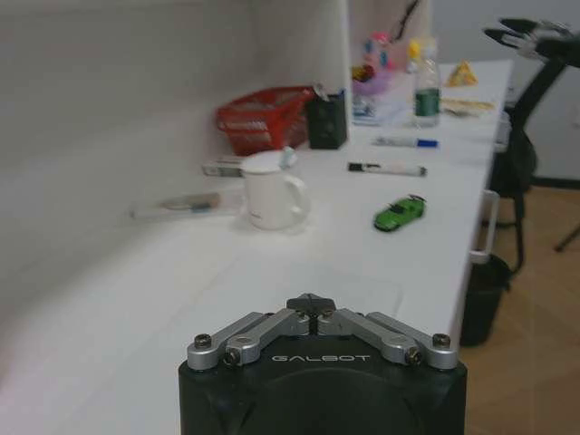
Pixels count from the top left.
The estimated width of the tiny green toy car @ x=408, y=208 is three centimetres.
Of the small bottle @ x=428, y=79 and the tiny green toy car @ x=408, y=208, the camera is farther from the small bottle.
Taking depth into account, the small bottle @ x=428, y=79 and the tiny green toy car @ x=408, y=208 are forty-six centimetres apart.
